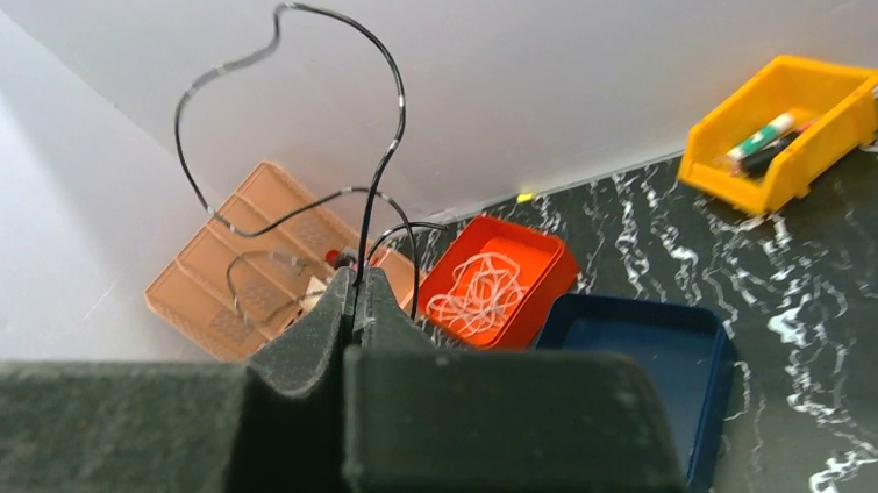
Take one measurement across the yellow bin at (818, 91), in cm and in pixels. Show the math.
Real size ≈ 13.9 cm
Edge pixels: (745, 84), (819, 175)
Size in the image = sqrt((819 - 745)^2 + (175 - 84)^2) = 117 px
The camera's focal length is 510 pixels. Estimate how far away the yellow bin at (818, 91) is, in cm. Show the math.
Distance from the camera = focal length * real size / size in the image = 510 * 13.9 / 117 = 60.6 cm
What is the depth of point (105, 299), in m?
0.862
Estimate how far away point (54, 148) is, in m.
0.857
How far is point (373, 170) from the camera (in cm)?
93.9
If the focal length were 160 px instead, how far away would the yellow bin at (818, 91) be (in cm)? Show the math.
Distance from the camera = focal length * real size / size in the image = 160 * 13.9 / 117 = 19.0 cm
